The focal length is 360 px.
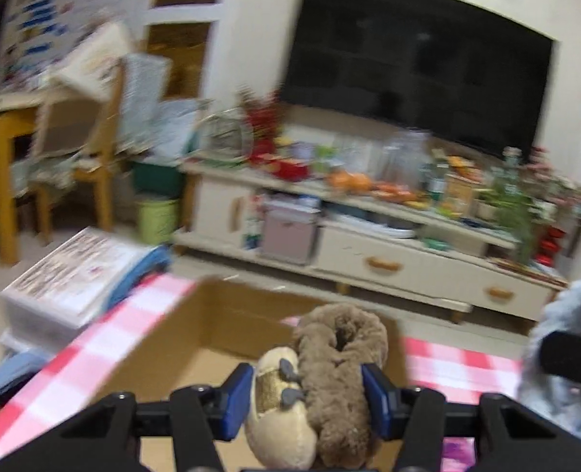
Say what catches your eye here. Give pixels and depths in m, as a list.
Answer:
- open cardboard box (196,329): 0.361 m
- brown plush scrunchie (341,382): 0.120 m
- bench (91,349): 0.346 m

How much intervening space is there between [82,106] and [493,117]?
169.1 cm

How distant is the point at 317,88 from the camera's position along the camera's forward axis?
142.6 centimetres

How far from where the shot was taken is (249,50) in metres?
1.47

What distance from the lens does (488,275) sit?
4.149 ft

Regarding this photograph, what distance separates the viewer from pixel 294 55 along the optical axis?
1.40 metres

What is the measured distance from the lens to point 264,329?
368 millimetres

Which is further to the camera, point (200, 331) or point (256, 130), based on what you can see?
point (256, 130)

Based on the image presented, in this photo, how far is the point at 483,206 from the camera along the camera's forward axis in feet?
4.38

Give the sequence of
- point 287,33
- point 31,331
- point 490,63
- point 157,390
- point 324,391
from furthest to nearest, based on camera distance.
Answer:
point 287,33
point 490,63
point 31,331
point 157,390
point 324,391

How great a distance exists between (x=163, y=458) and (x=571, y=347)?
29.2cm

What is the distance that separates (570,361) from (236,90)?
5.384ft

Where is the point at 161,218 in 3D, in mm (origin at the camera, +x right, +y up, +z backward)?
(-564, 87, -1506)

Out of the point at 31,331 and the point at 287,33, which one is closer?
the point at 31,331

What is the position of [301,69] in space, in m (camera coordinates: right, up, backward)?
(0.038, 0.710, -1.415)

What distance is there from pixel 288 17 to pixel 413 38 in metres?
0.54

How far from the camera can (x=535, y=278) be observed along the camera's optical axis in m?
1.23

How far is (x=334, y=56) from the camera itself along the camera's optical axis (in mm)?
1371
